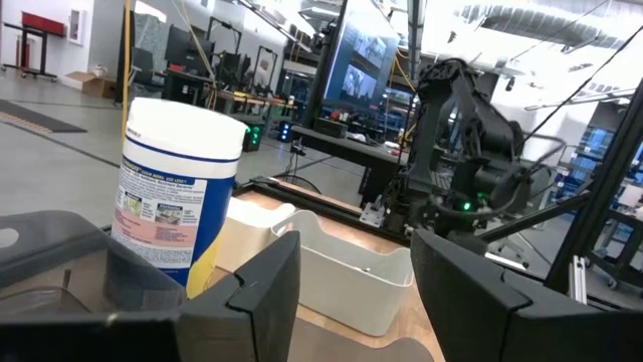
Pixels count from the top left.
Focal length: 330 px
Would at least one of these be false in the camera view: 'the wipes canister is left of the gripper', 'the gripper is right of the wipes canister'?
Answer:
no
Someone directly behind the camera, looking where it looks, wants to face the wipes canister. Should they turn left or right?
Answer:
left
